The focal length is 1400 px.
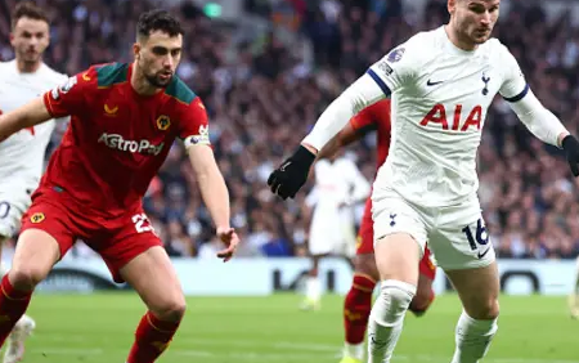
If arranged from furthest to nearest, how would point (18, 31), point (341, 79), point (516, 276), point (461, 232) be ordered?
point (341, 79), point (516, 276), point (18, 31), point (461, 232)

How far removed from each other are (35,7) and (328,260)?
738 inches

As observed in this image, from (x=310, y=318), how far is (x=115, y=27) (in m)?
16.2

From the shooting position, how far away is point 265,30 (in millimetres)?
37169

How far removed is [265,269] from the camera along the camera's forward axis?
2874 centimetres

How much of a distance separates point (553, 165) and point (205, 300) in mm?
11845

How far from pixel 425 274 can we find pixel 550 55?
28.1 m

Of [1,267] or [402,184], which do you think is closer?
[402,184]

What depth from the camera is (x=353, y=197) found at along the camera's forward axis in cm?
2468

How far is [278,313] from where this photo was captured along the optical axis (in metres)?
20.8

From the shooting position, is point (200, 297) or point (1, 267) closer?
point (1, 267)

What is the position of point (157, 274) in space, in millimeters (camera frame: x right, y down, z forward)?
(-828, 585, 8783)

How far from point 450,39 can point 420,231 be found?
1.10 metres

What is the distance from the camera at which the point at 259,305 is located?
2318 cm

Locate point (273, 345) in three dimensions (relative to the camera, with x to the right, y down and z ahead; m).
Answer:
(-0.17, 1.72, 14.69)

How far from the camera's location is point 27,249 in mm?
8585

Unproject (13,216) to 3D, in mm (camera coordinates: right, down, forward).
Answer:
(-2213, 284, 11216)

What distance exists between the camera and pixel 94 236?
8845 mm

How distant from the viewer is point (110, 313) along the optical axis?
20.5m

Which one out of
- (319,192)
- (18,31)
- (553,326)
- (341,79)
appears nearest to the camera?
(18,31)

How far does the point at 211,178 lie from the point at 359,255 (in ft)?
10.4

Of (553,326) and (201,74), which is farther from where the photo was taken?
(201,74)

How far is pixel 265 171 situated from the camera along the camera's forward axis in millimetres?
31296
